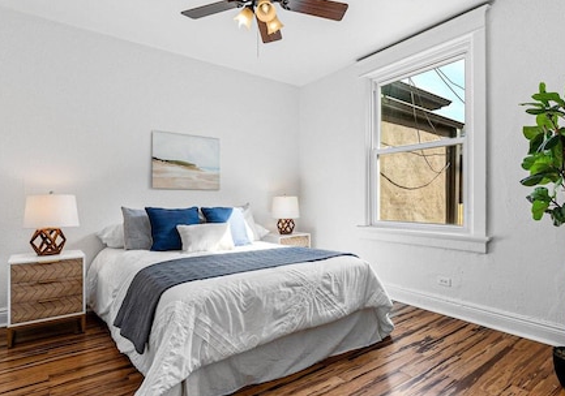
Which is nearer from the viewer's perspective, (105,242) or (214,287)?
(214,287)

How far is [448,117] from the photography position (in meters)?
3.22

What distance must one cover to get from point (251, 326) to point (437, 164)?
2.39 m

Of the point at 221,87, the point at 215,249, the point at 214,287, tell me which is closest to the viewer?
the point at 214,287

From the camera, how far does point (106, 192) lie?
354 centimetres

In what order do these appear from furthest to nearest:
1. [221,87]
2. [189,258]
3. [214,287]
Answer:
[221,87]
[189,258]
[214,287]

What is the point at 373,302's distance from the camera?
249cm

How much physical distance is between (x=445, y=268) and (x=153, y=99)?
334 centimetres

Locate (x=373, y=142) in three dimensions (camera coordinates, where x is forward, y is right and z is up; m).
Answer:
(3.92, 1.04, 0.62)

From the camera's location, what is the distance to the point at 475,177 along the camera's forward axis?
286 cm

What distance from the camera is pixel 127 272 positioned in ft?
8.43

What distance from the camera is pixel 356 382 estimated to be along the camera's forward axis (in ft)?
6.60

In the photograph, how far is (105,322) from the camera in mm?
3016

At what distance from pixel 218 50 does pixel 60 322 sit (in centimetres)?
290

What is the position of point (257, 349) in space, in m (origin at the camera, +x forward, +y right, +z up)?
(2.05, -0.14, -0.89)

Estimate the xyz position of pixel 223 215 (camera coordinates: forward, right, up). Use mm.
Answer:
(3564, -569, -182)

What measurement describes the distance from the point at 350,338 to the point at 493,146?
6.20 feet

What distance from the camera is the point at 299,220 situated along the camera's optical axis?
4853mm

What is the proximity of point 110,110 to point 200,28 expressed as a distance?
1176mm

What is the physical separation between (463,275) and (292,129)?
2.87 m

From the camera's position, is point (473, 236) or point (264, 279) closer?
point (264, 279)

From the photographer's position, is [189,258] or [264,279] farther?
[189,258]

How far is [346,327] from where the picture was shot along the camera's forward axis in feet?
7.97
